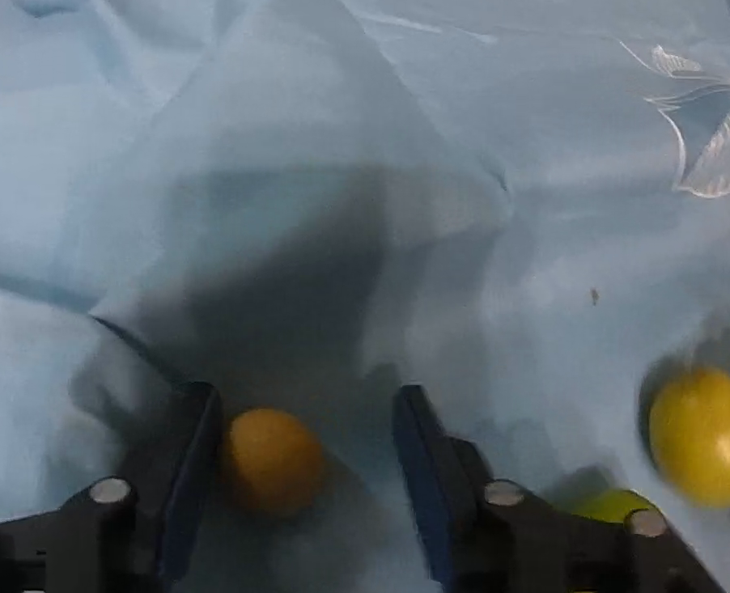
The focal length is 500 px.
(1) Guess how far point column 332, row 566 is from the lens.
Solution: Point column 332, row 566 sits about 11.1cm away.
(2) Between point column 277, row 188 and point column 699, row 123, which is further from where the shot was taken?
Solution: Point column 699, row 123.
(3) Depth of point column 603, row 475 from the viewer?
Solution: 12.8cm from the camera.
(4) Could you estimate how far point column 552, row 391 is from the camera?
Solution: The depth is 13.8cm.
